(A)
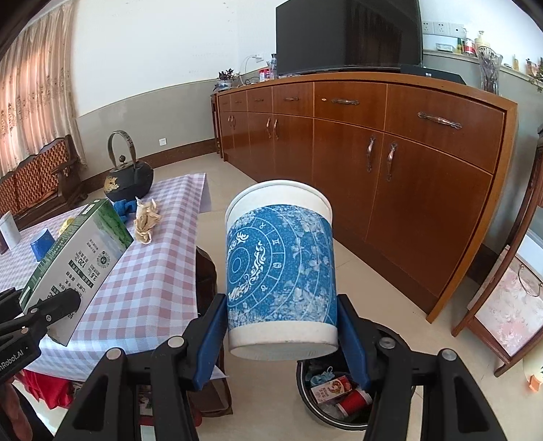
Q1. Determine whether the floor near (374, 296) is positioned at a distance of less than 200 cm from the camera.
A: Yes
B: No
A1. A

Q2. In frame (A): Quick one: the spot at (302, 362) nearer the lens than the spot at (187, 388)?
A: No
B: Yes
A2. A

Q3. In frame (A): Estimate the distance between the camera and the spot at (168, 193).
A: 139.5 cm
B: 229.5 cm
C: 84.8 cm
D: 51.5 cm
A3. D

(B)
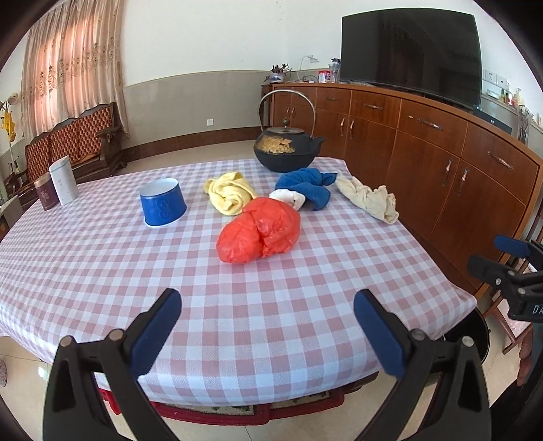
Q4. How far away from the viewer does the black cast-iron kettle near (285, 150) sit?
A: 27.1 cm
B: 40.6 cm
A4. B

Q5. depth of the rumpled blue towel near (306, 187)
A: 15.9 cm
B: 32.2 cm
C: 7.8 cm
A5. B

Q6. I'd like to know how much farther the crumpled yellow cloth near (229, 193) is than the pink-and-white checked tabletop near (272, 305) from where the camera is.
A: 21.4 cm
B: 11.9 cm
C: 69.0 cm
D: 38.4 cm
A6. B

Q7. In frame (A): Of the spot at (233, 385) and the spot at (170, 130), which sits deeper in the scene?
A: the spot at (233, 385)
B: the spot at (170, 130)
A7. B

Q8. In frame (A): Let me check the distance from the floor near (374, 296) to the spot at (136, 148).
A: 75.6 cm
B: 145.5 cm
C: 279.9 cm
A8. C

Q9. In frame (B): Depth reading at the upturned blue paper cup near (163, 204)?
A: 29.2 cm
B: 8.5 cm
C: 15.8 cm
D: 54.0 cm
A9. A

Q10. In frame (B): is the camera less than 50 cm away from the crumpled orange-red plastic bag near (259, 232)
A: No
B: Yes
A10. B

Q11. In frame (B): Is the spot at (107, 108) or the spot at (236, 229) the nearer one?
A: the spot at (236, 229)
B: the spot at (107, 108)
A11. A

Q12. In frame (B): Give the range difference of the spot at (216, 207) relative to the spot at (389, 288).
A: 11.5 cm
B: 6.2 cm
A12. A

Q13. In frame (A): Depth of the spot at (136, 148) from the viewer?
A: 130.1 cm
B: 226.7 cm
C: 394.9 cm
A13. B

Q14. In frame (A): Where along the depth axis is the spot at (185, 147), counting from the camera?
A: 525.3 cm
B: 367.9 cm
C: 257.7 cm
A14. C

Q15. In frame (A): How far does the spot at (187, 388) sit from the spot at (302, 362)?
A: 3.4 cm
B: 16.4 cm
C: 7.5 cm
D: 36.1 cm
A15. D

